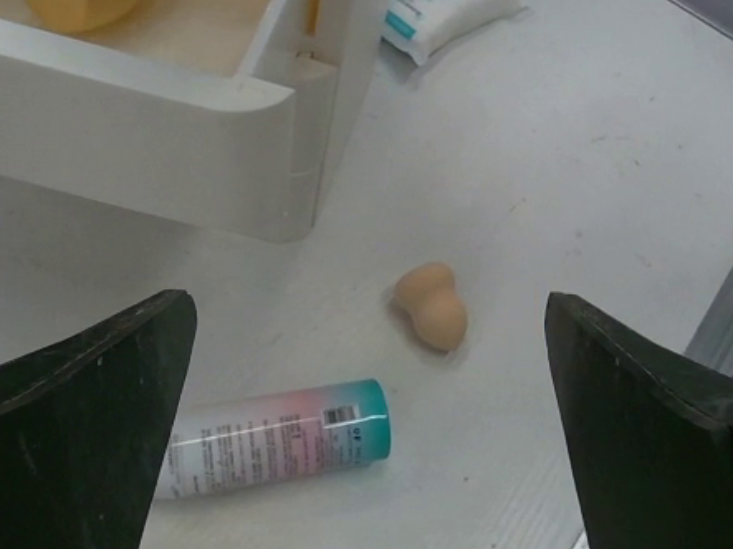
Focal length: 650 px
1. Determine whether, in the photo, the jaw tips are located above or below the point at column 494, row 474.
above
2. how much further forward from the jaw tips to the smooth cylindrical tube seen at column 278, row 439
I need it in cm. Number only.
4.5
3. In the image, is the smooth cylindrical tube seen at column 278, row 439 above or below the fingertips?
below
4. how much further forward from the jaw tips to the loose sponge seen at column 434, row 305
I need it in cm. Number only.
13.7
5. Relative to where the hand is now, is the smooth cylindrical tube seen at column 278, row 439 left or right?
left
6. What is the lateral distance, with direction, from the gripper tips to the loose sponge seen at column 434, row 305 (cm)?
right 3.2
